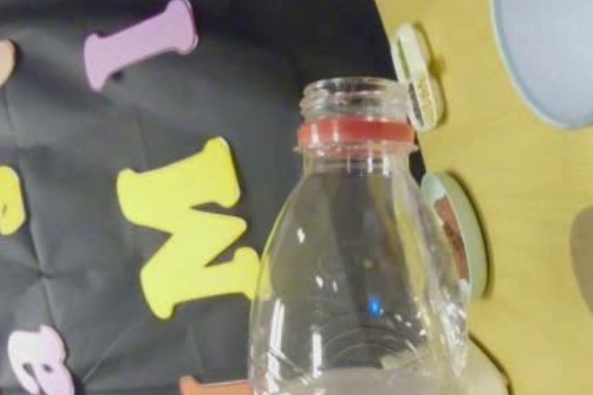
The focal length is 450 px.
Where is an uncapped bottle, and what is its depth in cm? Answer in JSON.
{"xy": [358, 348], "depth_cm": 10.1}
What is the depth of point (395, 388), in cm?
10.1
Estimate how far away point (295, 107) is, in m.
0.83
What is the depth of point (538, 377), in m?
0.47
